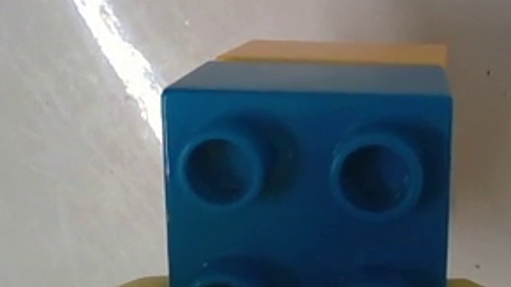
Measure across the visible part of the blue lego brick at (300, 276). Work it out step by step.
True size ≈ 2.9 cm
Opposite edges: (170, 276), (444, 276)
Apparent size = 444 − 170 = 274 px
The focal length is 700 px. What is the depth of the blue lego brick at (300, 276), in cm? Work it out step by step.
Distance from the camera = focal length × true size / apparent size = 700 × 2.9 / 274 = 7.4 cm
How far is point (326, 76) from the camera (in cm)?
8.0
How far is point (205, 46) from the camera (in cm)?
15.6
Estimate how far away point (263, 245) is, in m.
0.074
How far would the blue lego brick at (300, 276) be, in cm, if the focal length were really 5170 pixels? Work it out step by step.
Distance from the camera = focal length × true size / apparent size = 5170 × 2.9 / 274 = 54.7 cm
